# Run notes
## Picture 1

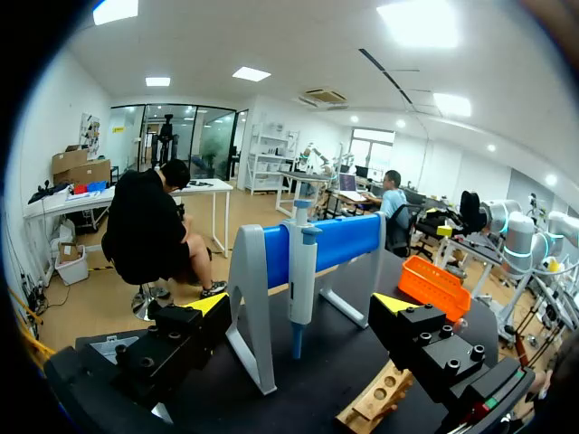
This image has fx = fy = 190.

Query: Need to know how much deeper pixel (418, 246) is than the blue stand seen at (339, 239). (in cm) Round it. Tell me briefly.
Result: 254 cm, approximately.
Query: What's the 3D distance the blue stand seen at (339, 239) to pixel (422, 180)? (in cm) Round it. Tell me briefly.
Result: Looks like 541 cm.
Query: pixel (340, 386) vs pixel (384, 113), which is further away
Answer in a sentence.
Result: Pixel (384, 113) is deeper.
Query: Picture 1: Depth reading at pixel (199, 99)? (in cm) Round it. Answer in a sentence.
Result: The depth is 392 cm.
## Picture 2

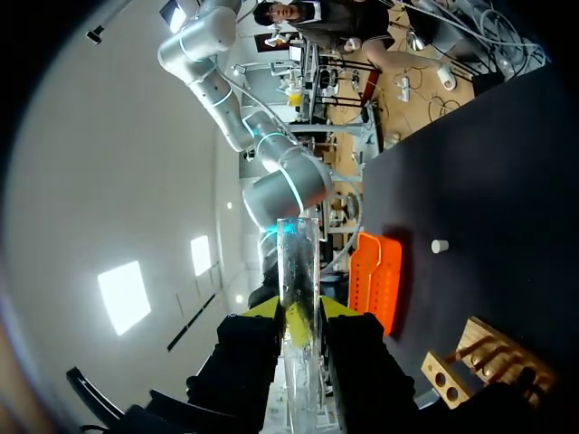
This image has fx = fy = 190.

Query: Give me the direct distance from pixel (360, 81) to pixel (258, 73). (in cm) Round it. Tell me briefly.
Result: Close to 458 cm.
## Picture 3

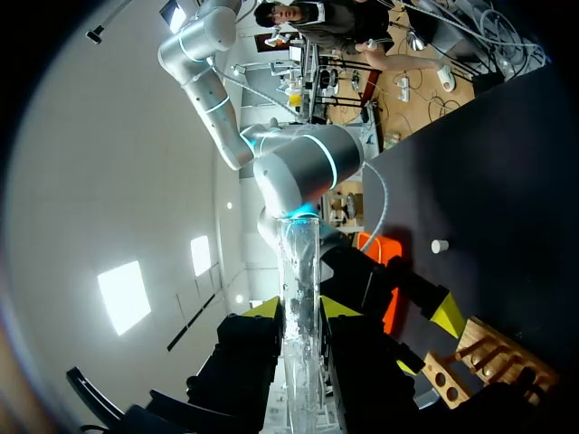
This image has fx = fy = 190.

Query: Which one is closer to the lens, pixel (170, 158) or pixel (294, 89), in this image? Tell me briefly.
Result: Should be pixel (170, 158).
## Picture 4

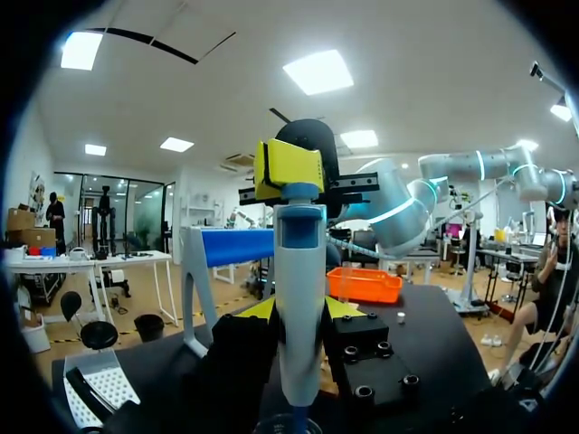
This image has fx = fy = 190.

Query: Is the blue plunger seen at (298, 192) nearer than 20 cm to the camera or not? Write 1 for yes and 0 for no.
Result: 1
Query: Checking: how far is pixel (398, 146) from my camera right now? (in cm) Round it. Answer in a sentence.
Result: It's 320 cm away.
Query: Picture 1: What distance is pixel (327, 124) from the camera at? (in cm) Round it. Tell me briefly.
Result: Around 538 cm.
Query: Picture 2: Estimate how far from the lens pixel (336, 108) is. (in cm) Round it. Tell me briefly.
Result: Somewhere near 358 cm.
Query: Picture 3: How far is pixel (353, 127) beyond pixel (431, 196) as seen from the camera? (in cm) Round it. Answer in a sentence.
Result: I'd say 183 cm.
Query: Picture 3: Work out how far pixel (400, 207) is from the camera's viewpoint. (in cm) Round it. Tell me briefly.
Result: 41 cm or so.
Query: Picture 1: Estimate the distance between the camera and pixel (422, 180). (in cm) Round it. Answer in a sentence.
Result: It's about 436 cm away.
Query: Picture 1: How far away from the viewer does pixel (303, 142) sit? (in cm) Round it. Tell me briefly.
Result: Roughly 510 cm.
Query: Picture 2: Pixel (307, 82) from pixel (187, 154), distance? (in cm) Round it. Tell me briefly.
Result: Best guess: 209 cm.
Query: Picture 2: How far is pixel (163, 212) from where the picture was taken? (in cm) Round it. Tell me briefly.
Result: Roughly 200 cm.
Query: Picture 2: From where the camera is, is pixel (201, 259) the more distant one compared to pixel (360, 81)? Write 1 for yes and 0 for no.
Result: 1
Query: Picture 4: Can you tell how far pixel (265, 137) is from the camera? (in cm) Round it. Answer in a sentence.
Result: I'd say 318 cm.
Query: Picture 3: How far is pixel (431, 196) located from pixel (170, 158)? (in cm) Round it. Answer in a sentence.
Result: I get 284 cm.
